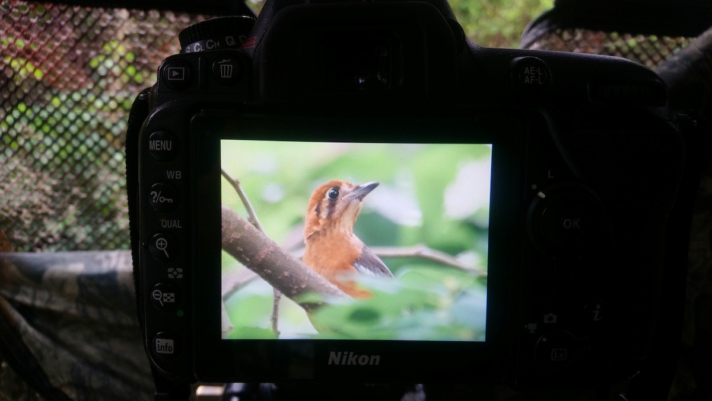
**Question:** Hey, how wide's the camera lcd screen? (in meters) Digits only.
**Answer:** 0.066

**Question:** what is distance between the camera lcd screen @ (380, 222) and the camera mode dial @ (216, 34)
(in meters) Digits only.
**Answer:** 0.063

